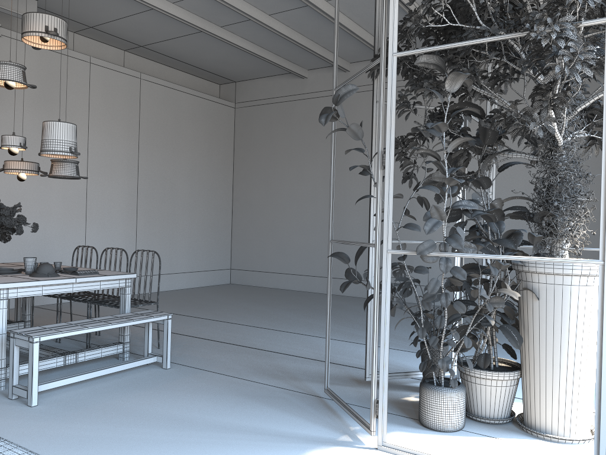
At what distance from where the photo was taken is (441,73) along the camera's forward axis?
3609mm

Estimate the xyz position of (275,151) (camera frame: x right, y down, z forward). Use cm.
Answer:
(-56, -153, 1067)

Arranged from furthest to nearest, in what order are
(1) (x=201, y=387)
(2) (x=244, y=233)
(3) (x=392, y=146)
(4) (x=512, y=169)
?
(2) (x=244, y=233) > (4) (x=512, y=169) > (1) (x=201, y=387) > (3) (x=392, y=146)

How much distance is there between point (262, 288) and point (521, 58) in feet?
26.3

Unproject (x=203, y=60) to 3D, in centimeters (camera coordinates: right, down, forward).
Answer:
(-187, -313, 982)

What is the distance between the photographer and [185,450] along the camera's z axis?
2919mm

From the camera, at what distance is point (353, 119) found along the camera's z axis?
9.72 metres

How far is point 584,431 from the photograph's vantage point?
321 cm

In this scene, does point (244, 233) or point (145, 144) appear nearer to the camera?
point (145, 144)

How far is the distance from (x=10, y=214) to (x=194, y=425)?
2788mm

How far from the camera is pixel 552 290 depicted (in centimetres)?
317

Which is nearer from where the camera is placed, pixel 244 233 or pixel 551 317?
pixel 551 317

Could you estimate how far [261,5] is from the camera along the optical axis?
732 cm

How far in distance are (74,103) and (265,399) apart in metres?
6.23

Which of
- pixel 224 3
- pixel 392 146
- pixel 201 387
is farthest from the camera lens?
pixel 224 3

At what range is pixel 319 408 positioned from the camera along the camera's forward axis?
3656 mm

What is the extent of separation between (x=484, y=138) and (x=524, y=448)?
1950 millimetres

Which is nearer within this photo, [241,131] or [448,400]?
[448,400]

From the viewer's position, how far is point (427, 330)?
3654mm

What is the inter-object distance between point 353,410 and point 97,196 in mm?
6520

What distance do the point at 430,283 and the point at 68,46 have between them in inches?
307

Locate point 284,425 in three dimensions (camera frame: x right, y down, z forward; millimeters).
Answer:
(-114, 1254, 3325)

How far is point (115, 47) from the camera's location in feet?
30.3
